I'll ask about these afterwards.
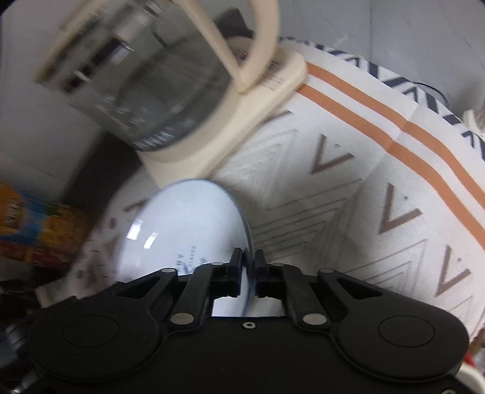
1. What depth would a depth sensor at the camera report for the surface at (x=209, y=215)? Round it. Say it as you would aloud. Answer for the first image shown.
seven inches
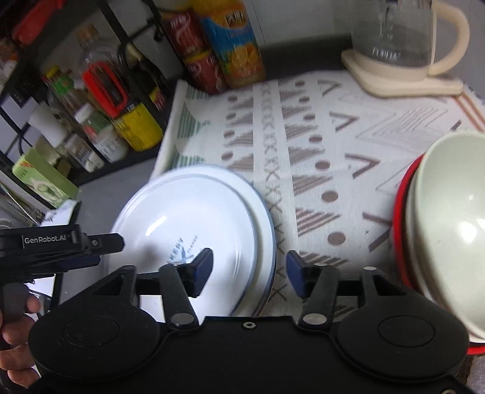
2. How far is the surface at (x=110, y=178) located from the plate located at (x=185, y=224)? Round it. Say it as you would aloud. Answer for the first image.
eight inches
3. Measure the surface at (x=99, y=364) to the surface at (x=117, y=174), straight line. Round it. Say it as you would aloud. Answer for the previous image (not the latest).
thirteen inches
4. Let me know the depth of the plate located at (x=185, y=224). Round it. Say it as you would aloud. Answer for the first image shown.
eight inches
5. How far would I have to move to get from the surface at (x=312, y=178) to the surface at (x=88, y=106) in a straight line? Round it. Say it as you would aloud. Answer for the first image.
eight inches
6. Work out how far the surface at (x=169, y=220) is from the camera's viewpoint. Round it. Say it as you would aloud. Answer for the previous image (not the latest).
eight inches
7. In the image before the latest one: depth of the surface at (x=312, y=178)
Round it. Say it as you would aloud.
eight inches
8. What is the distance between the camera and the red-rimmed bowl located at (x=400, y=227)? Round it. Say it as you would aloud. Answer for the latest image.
five inches
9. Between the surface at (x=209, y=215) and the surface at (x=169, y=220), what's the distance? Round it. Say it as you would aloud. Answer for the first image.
two inches
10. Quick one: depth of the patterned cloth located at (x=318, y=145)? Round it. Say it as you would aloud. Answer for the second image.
eleven inches
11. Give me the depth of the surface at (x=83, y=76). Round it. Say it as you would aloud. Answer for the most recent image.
nine inches
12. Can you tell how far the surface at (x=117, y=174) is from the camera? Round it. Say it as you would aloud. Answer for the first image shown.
twelve inches
